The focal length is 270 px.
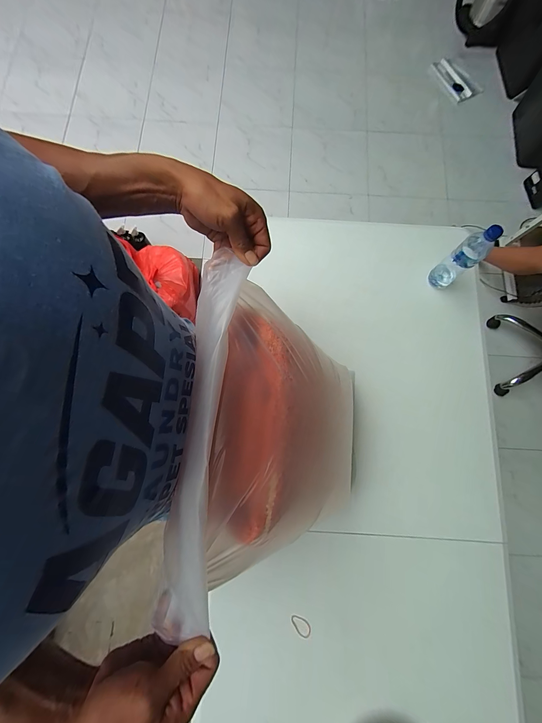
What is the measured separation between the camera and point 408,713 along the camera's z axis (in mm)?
612

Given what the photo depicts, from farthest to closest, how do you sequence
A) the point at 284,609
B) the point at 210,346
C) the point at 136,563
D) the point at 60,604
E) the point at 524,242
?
1. the point at 524,242
2. the point at 136,563
3. the point at 284,609
4. the point at 210,346
5. the point at 60,604

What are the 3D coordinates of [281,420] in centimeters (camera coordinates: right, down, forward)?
(1.3, 7.5, 35.1)

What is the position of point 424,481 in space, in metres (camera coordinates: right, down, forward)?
(0.437, 0.342, 0.782)

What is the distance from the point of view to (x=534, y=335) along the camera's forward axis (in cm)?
147.7

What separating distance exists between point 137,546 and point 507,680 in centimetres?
139.3

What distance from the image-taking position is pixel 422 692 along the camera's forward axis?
2.054ft

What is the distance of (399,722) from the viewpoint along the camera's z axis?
605 mm

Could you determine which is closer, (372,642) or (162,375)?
(162,375)

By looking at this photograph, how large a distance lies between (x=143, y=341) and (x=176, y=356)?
57 millimetres

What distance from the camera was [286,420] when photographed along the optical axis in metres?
0.355

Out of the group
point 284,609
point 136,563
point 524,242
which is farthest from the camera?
point 524,242

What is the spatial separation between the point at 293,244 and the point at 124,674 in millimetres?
922

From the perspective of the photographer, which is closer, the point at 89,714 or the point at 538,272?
the point at 89,714

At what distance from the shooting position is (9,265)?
0.141 metres

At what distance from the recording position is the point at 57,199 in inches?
6.70

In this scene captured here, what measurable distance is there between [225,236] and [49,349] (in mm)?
291

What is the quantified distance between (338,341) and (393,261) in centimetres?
28.1

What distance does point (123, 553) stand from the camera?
132.0cm

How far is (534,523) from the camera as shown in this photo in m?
1.409

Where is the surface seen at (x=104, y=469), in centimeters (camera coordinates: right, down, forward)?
(-11.5, 7.4, 19.0)

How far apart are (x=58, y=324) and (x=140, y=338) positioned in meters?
0.060

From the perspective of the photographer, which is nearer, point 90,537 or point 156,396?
point 90,537
